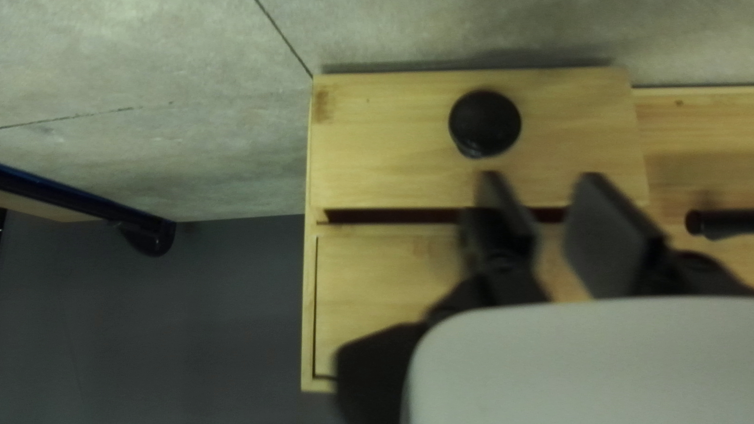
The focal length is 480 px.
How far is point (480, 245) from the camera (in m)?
0.13
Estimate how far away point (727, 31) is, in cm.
22.3
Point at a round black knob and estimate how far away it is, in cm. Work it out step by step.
Location: (484, 122)
Edge pixels: (450, 131), (519, 114)
Size in the image = √((519 − 450)² + (131 − 114)²) = 71 px
Actual size ≈ 3.3 cm
Distance = focal length × actual size / size in the image = 480 × 3.3 / 71 = 22.3 cm
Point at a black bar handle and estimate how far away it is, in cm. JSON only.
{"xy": [742, 223], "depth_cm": 22.6}
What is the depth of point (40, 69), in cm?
25.9
